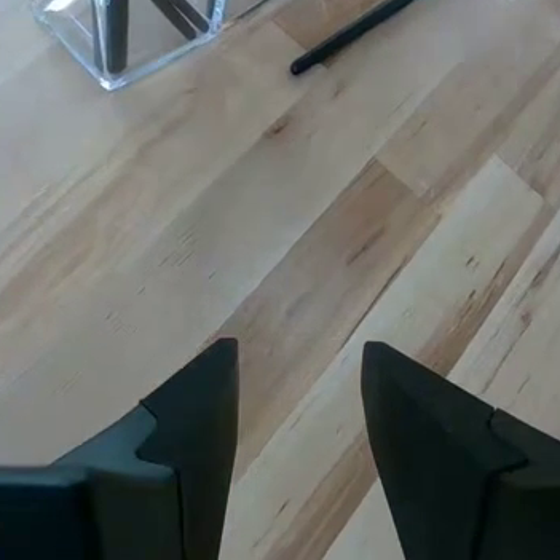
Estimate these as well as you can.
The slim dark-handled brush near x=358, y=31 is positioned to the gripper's right.
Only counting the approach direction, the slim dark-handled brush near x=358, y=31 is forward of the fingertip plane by 18.5 centimeters.
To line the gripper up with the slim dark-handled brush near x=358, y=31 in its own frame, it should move 3.6 centimeters to the right and 8.3 centimeters up.
